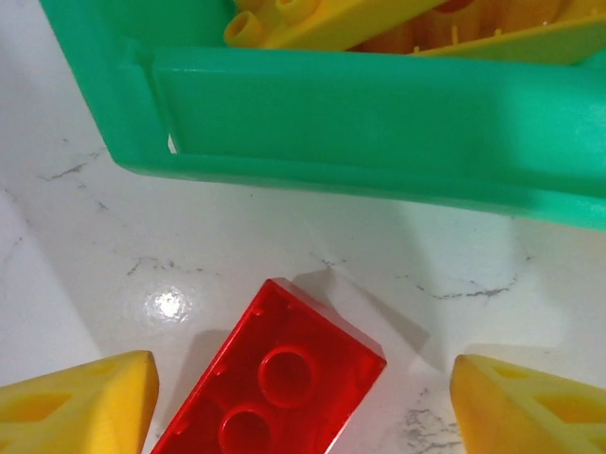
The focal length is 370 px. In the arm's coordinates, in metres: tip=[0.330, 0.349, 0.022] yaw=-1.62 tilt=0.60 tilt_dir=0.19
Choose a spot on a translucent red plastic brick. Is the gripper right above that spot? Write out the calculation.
Translucent red plastic brick: at (276, 379)
Spot straight below the gripper: (305, 373)
Offset right in the image ≈ -0.004 m
Offset up in the image ≈ 0.001 m
Image right, in the arm's axes = (cos(yaw), sin(yaw)) = (cos(-1.62), sin(-1.62)) = (-0.049, -0.999)
Image up, in the arm's axes = (-sin(yaw), cos(yaw)) = (0.999, -0.049)
Move = offset right × image right + offset up × image up = -0.004 × (-0.049, -0.999) + 0.001 × (0.999, -0.049) = (0.001, 0.004) m
New position = tip + move = (0.330, 0.349) + (0.001, 0.004) = (0.331, 0.353) m
Length of the move = √(0.001² + 0.004²) = 0.004 m
Lined up (within 0.02 m)? 0.004 < 0.02, so yes
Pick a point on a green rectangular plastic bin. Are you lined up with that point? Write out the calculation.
Green rectangular plastic bin: at (379, 124)
Spot straight below the gripper: (305, 373)
Offset right in the image ≈ 0.020 m
Offset up in the image ≈ 0.050 m
Image right, in the arm's axes = (cos(yaw), sin(yaw)) = (cos(-1.62), sin(-1.62)) = (-0.049, -0.999)
Image up, in the arm's axes = (-sin(yaw), cos(yaw)) = (0.999, -0.049)
Move = offset right × image right + offset up × image up = 0.020 × (-0.049, -0.999) + 0.050 × (0.999, -0.049) = (0.049, -0.022) m
New position = tip + move = (0.330, 0.349) + (0.049, -0.022) = (0.379, 0.327) m
Length of the move = √(0.049² + (-0.022)²) = 0.054 m
Lined up (within 0.02 m)? 0.054 ≥ 0.02, so no
